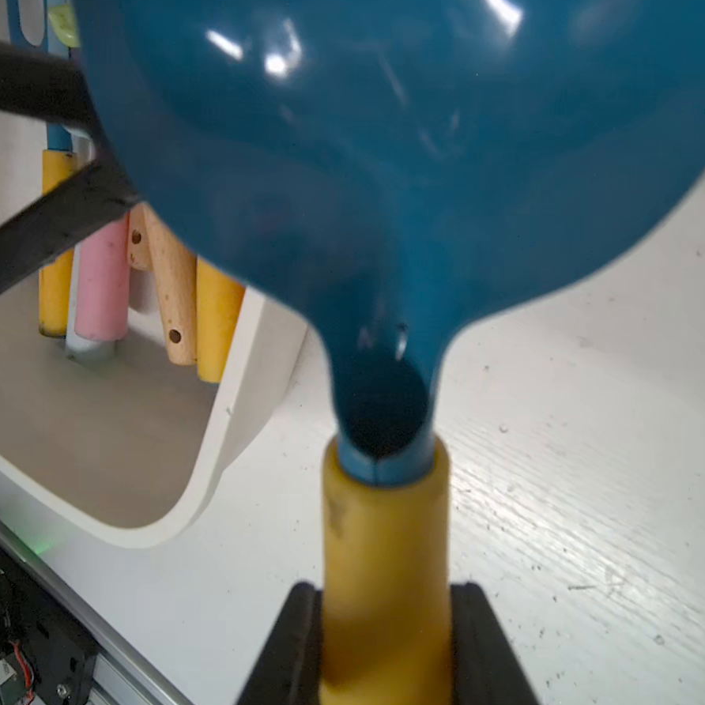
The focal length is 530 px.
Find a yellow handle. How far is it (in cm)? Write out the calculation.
Position in the image: (386, 608)
Opposite edges: (322, 612), (450, 612)
Span in pixels = 450 - 322 = 128 px
Real span: about 1.8 cm
Depth = focal length * real span / span in pixels = 530 * 1.8 / 128 = 7.5 cm
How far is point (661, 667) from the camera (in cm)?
20.8
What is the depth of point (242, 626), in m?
0.30
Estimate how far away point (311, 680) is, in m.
0.07
